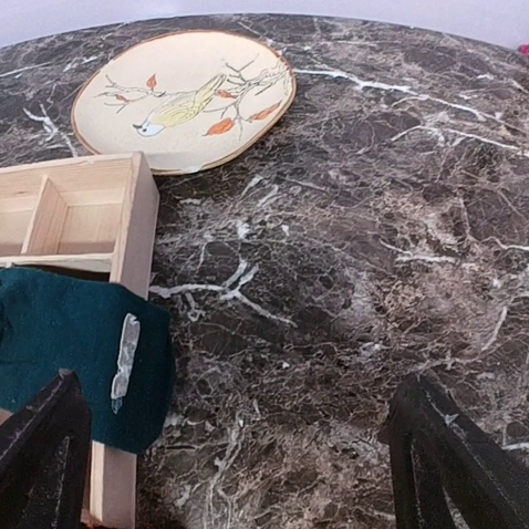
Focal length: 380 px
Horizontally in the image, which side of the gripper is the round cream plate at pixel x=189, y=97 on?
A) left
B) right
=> A) left
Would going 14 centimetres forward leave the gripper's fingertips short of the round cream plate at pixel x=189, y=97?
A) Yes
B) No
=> A) Yes
